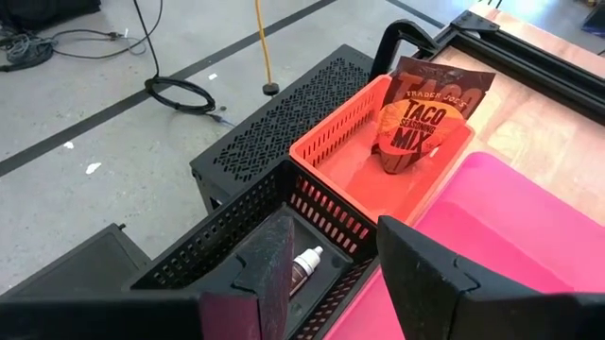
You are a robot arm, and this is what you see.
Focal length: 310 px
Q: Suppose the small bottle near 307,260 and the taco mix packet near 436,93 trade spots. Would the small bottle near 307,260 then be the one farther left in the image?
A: no
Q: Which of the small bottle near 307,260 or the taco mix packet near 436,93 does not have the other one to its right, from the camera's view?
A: the taco mix packet
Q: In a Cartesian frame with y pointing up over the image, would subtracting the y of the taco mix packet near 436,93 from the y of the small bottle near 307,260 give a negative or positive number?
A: negative
